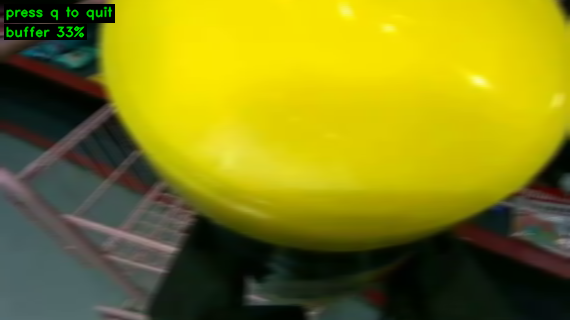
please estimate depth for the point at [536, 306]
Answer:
That's 1.01 metres.
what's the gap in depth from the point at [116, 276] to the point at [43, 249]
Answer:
Close to 0.69 metres.
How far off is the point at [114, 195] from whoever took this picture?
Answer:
It's about 1.32 metres away.
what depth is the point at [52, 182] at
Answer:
Somewhere near 1.43 metres.
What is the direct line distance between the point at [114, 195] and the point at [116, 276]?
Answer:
Looks like 0.89 metres.
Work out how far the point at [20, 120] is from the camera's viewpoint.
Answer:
1.60 metres, roughly.
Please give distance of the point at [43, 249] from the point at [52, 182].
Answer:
Somewhere around 0.34 metres.
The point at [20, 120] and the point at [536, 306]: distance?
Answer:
Somewhere around 2.25 metres.
